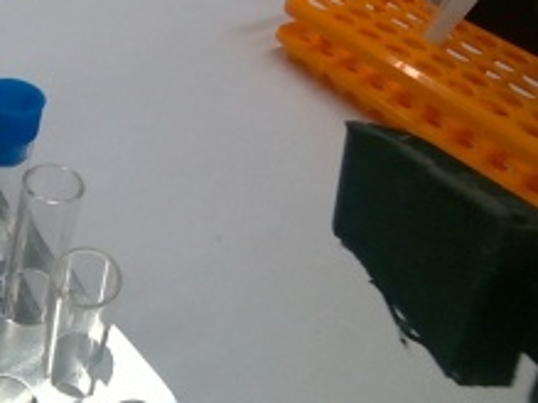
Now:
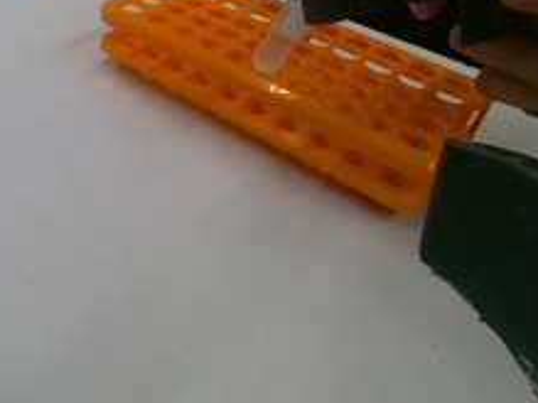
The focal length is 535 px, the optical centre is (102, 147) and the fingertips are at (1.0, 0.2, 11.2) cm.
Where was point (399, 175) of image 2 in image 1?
out of view
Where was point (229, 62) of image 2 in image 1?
[417, 71]
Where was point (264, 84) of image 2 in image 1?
[452, 98]
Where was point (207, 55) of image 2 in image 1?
[394, 60]
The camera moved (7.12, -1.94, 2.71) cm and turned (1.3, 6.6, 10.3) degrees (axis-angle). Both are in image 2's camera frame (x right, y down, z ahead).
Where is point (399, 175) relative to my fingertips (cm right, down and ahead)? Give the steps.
In image 1: out of view, so can't triangulate
Estimated depth ≈ 29.8 cm
Right of the camera = (x - centre x) * depth / focal length = (399 - 102) * 29.8 / 535 = 16.5 cm
Down from the camera = (y - centre y) * depth / focal length = (175 - 147) * 29.8 / 535 = 1.6 cm
From the fingertips = (right, down, depth) - fingertips = (16.5, 1.6, 29.8) - (1.0, 0.2, 11.2) = (15.5, 1.4, 18.6) cm
Would the fingertips close on that exact spot? no
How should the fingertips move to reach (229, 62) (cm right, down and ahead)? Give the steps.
In image 1: (417, 71)
Lens distortion: small
Without the rotation = (417, 71) rotated by (-1.3, -6.6, -10.3) degrees = (322, 41)
Parallax in x = 322 - 229 = 93 px
Pixels from centre = 322 - 102 = 220 px
Depth = (focal length * move right - pixels from centre * move ahead) / parallax = (535 * 7.12 - 220 * 2.71) / 93 = (3809.2 - 596.2) / 93 = 3213 / 93 = 34.5 cm
Right of the camera = (x - centre x) * depth / focal length = (229 - 102) * 34.5 / 535 = 8.2 cm
Down from the camera = (y - centre y) * depth / focal length = (62 - 147) * 34.5 / 535 = -5.5 cm
From the fingertips = (right, down, depth) - fingertips = (8.2, -5.5, 34.5) - (1.0, 0.2, 11.2) = (7.2, -5.7, 23.3) cm
Would the fingertips close on that exact spot? no
